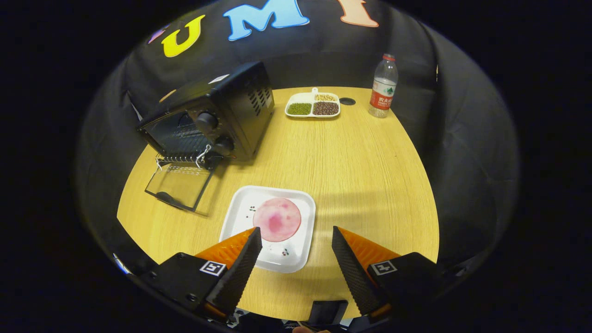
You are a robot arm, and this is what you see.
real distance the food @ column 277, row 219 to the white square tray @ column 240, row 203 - 79 millimetres.
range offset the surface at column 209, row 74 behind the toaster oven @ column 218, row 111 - 266 millimetres.
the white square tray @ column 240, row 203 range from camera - 249 millimetres.
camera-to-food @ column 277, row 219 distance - 222 millimetres.
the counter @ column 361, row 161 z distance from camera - 282 millimetres.
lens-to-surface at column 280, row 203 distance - 241 millimetres.
